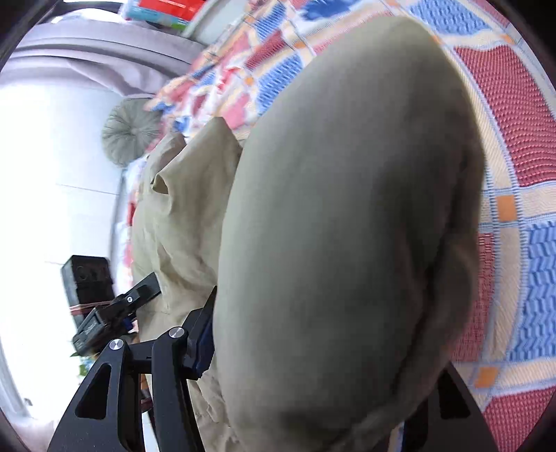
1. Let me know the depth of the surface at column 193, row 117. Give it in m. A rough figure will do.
0.42 m
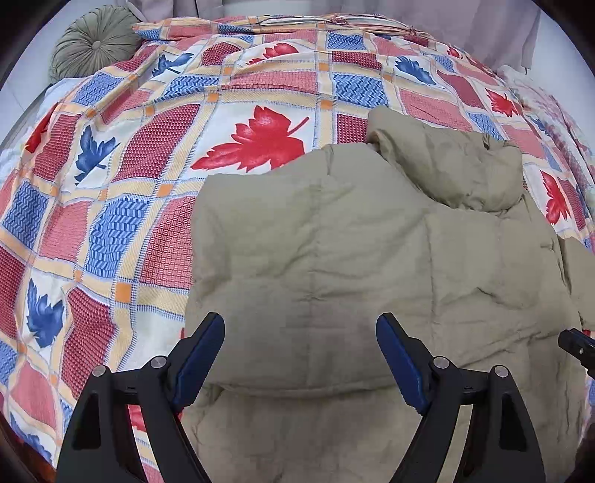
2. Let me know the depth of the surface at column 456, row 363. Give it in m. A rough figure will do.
0.14 m
